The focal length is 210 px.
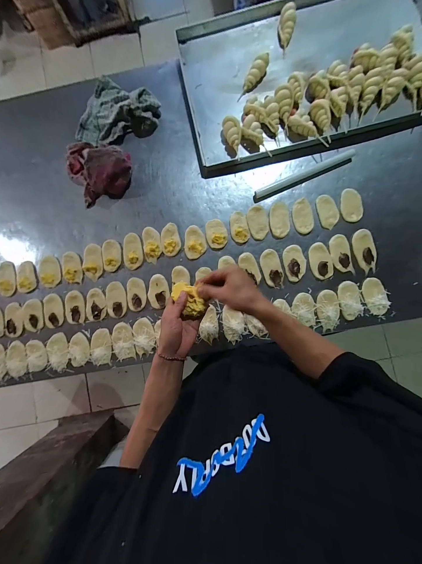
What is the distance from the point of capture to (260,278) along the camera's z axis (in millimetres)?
561

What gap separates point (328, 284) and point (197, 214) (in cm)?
41.2

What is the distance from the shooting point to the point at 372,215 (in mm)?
567

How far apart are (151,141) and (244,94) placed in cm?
30.7

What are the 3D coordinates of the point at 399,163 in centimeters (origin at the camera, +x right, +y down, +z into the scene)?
(51.9, -32.5, 57.7)

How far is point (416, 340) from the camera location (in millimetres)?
1337

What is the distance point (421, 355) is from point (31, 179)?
2.184 m

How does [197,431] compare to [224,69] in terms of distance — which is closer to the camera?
[197,431]

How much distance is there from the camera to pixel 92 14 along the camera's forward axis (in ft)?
4.886

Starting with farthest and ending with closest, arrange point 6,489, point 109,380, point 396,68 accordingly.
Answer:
1. point 109,380
2. point 6,489
3. point 396,68

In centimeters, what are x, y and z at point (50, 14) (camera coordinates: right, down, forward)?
(-116.2, -191.8, 149.7)

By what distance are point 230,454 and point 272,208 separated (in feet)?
1.831

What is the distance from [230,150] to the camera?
1.952 ft

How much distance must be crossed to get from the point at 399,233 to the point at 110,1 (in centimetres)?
241.5

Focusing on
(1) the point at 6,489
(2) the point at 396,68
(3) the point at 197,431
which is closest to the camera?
(3) the point at 197,431

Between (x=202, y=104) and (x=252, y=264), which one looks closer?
(x=252, y=264)

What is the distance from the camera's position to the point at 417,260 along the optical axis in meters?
0.549

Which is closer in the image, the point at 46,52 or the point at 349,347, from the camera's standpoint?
the point at 349,347

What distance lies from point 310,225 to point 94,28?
2.279m

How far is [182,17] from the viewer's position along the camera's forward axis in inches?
63.89

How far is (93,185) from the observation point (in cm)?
58.7

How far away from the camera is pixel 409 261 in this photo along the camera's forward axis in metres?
0.556

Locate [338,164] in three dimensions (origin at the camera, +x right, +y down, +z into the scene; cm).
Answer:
(35.9, -33.0, 59.0)
